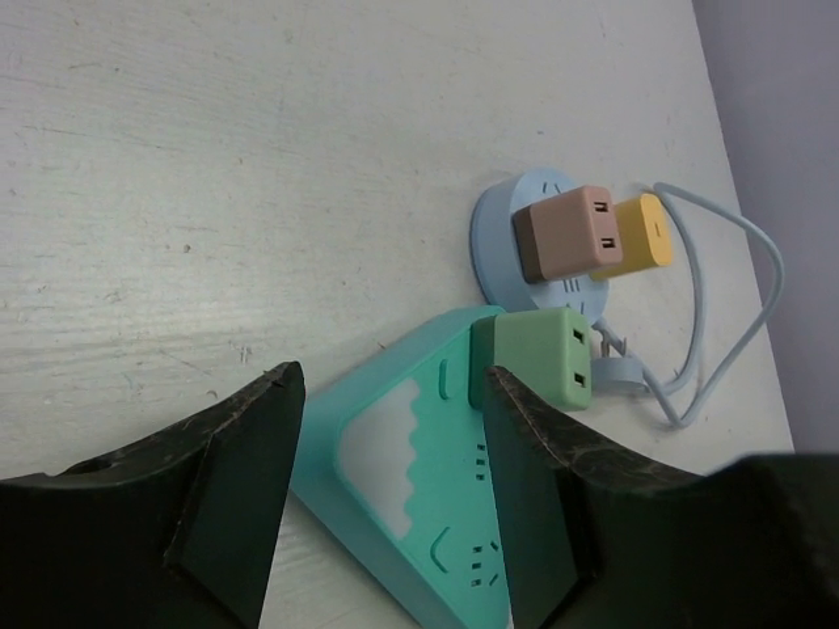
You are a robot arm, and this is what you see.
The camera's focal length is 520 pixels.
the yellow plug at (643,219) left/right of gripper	right
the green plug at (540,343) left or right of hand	right
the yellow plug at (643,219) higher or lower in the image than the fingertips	higher
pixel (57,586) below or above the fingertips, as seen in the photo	below
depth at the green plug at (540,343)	0.206 metres
